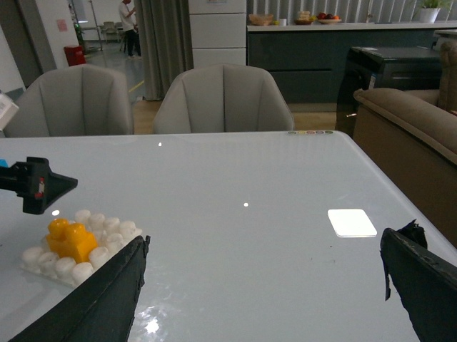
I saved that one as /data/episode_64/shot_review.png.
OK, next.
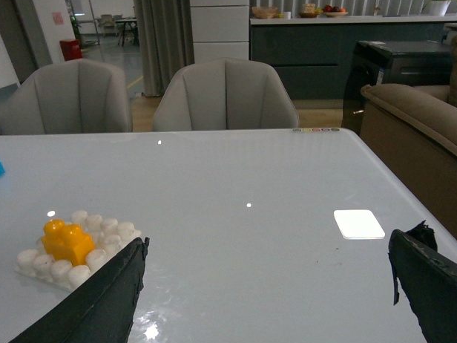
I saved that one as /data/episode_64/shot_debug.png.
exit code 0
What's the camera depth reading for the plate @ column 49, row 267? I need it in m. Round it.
0.40 m
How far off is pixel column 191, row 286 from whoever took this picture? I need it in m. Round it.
0.40 m
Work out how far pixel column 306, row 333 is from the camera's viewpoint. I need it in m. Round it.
0.34 m
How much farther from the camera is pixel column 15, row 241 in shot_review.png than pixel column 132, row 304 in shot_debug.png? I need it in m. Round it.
0.39 m
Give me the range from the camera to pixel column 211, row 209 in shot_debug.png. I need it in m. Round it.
0.55 m
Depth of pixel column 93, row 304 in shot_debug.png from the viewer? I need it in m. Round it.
0.07 m
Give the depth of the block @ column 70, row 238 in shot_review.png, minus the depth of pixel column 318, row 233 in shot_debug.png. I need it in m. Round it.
-0.09 m
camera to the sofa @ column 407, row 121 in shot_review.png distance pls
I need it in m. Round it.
1.19 m
